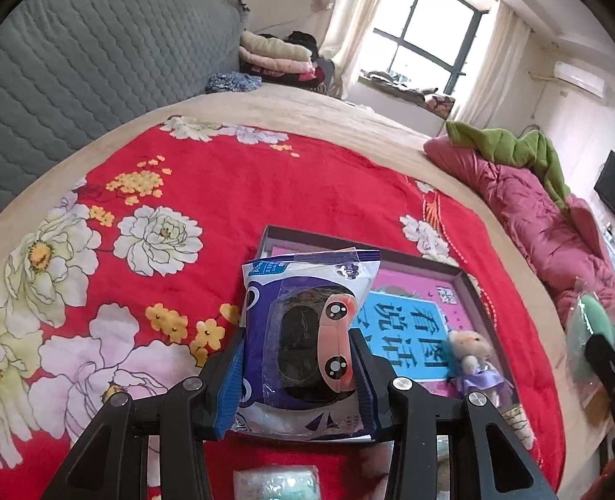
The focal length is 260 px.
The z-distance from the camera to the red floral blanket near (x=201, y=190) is 34.0 cm.
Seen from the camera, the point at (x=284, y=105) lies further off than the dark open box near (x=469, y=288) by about 59.4 cm.
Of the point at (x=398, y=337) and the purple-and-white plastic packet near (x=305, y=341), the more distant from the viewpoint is the point at (x=398, y=337).
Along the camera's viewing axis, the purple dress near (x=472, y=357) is 21.3 cm out.
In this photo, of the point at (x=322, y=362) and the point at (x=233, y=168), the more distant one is the point at (x=233, y=168).
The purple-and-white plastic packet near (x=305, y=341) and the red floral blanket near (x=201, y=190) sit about 31.2 cm from each other.
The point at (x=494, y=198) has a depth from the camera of 78.1 cm.
